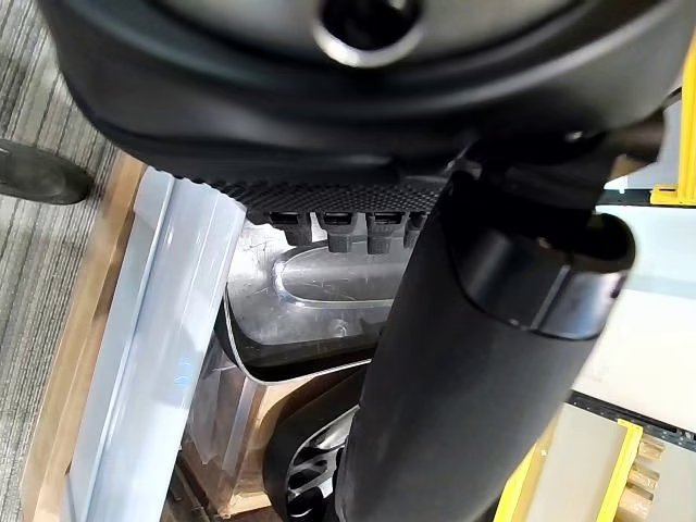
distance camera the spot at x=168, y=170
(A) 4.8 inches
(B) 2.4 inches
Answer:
B
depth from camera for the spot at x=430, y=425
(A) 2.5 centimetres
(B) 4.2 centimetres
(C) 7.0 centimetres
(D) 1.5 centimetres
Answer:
C
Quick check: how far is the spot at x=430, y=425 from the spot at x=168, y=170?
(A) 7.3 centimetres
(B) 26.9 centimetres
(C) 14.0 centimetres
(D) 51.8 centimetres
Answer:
A
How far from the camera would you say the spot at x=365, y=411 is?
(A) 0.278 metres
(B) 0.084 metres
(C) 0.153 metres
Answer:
B
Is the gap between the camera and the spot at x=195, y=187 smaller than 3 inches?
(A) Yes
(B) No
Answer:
B
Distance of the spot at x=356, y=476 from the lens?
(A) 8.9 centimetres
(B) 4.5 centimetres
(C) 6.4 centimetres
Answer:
A
